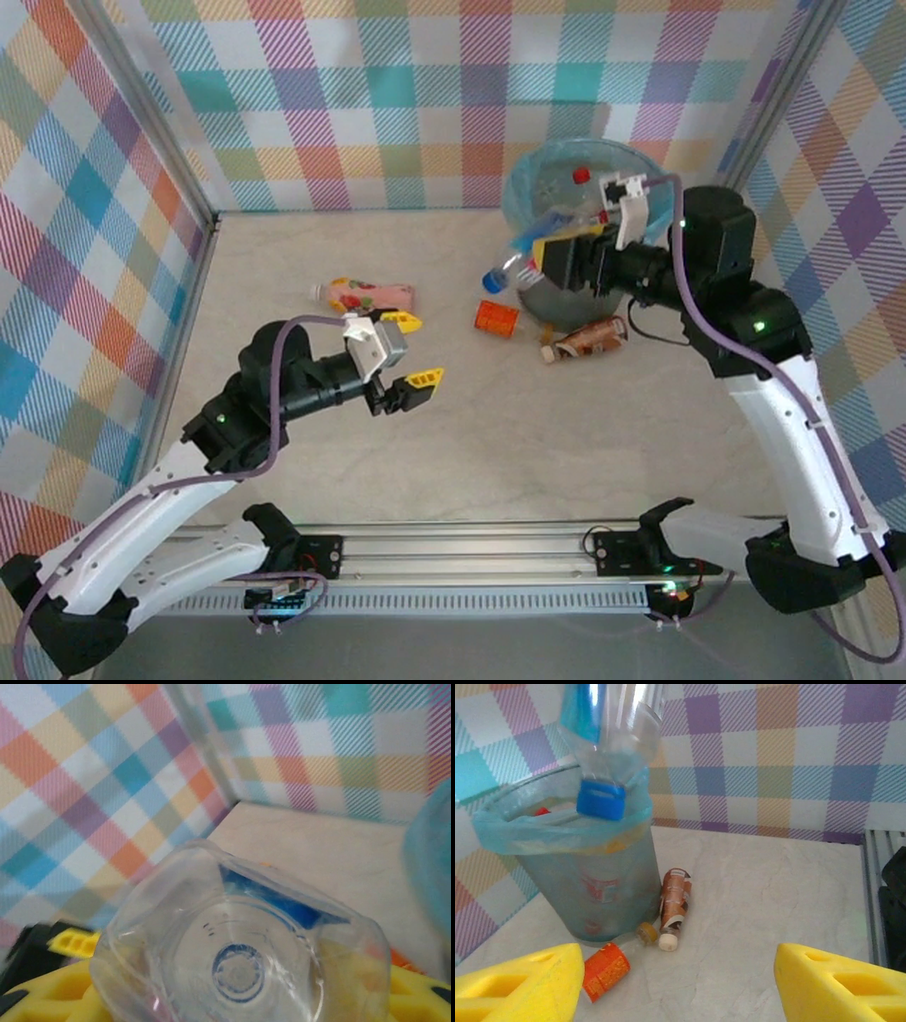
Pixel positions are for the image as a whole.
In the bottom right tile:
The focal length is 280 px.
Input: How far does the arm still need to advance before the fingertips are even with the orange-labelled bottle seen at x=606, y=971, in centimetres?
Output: around 23.2 cm
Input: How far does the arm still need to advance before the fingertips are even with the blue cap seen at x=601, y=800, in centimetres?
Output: around 10.3 cm
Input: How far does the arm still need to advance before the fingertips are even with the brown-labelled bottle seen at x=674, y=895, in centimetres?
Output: around 37.3 cm
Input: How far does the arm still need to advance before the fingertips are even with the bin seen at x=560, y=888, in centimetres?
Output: around 31.5 cm
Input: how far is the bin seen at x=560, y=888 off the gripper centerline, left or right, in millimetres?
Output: 191 mm left
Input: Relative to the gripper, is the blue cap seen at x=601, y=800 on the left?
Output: yes
